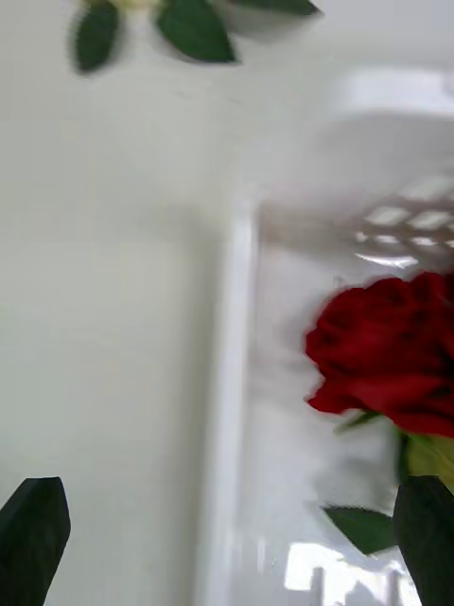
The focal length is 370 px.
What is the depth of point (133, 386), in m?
0.231
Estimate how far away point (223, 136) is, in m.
0.236
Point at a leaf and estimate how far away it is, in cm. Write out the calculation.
Pixel: (366, 531)
Edges: (359, 507), (359, 550)
Size in pixels = 550 − 507 = 43 px
Real size ≈ 2.4 cm
Depth = focal length × real size ÷ size in pixels = 370 × 2.4 ÷ 43 = 20.7 cm
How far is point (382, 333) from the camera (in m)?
0.186
